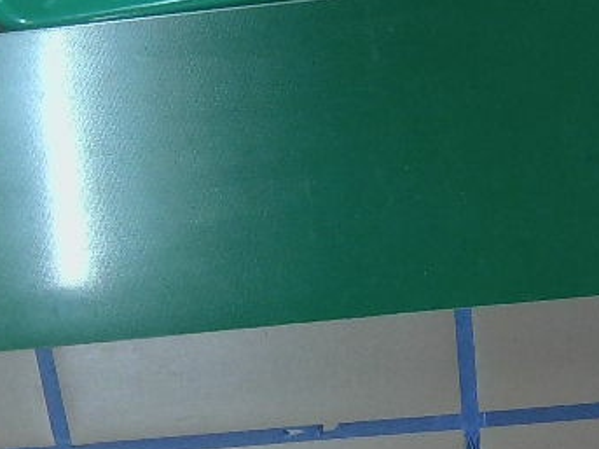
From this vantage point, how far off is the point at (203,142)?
38.6 centimeters

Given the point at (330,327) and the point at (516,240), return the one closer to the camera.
The point at (516,240)

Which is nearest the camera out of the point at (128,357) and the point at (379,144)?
The point at (379,144)

